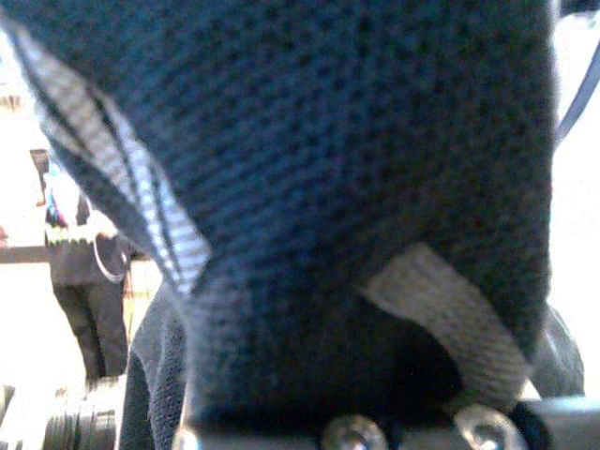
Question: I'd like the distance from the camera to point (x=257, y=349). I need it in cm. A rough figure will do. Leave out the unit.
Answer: 6

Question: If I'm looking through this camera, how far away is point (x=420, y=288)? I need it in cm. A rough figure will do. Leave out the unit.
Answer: 6

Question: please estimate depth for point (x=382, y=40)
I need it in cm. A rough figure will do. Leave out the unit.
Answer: 5

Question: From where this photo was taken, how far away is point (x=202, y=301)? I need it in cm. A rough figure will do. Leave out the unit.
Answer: 6

